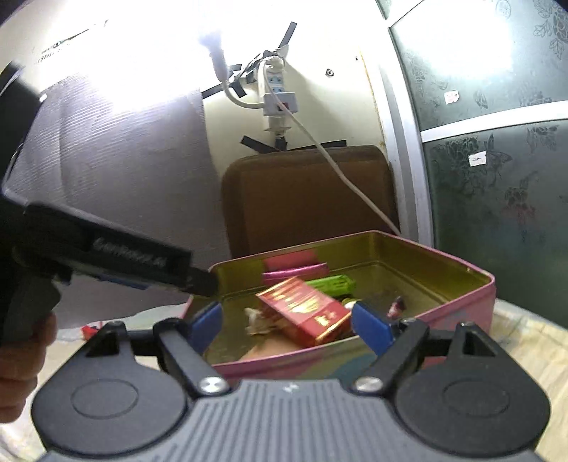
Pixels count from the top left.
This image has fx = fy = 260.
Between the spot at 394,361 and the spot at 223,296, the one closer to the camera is the spot at 394,361.
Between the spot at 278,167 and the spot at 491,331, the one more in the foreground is the spot at 491,331.
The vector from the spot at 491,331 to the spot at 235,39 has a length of 707 mm.
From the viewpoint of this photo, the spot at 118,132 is 428 mm away.
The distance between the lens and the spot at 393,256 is 429 mm.
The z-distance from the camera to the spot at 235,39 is 458 mm.
